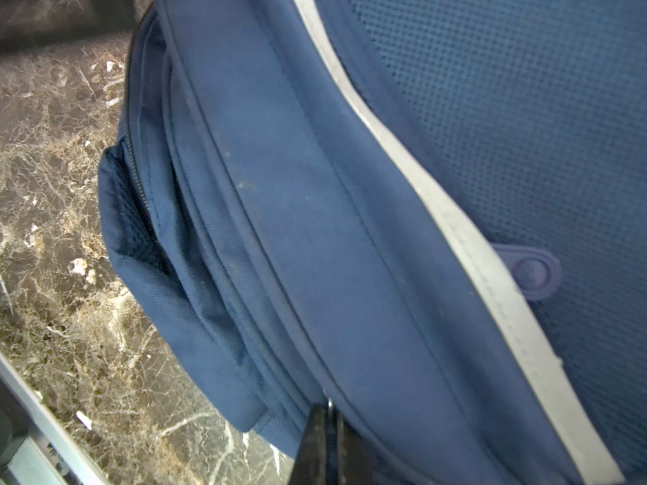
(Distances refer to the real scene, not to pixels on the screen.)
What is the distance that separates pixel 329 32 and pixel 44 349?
0.878 ft

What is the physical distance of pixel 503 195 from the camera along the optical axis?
0.251ft

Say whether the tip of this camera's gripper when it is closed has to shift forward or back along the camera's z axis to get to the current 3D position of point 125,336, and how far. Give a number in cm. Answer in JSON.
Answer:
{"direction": "forward", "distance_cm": 9.4}

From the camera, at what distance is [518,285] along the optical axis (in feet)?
0.233

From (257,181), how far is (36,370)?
0.235 metres

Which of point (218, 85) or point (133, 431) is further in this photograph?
point (133, 431)

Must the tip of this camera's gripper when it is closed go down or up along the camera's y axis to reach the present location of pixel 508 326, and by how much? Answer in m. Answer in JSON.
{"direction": "up", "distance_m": 0.031}

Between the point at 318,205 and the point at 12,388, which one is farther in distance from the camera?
the point at 12,388

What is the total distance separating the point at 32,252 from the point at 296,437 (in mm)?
251

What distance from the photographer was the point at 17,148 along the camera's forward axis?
0.239 m

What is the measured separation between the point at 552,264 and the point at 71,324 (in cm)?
27.8

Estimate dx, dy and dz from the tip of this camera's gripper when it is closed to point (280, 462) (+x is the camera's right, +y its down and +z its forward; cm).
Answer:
(-2.7, 6.7, 6.2)

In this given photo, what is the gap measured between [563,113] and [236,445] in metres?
0.208

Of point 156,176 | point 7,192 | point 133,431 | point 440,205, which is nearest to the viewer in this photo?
point 440,205

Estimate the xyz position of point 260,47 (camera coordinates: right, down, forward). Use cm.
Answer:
(-2.2, -6.3, 9.5)

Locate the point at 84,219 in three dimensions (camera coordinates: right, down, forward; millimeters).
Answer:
(-185, -17, 213)

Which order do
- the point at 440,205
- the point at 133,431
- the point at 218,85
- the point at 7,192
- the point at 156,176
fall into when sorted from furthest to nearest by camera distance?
the point at 7,192 → the point at 133,431 → the point at 156,176 → the point at 218,85 → the point at 440,205

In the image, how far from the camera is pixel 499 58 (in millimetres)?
75

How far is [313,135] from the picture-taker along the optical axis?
0.089 metres

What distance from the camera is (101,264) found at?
0.665ft

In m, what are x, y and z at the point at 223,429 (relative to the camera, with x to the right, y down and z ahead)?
(-0.061, 0.106, 0.166)

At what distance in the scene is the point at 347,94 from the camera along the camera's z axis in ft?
0.261

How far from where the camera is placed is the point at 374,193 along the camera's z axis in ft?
0.266

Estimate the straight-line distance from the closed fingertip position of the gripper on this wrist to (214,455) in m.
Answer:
0.119

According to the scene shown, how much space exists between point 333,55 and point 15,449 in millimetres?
296

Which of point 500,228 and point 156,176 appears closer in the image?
point 500,228

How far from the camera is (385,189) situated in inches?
3.07
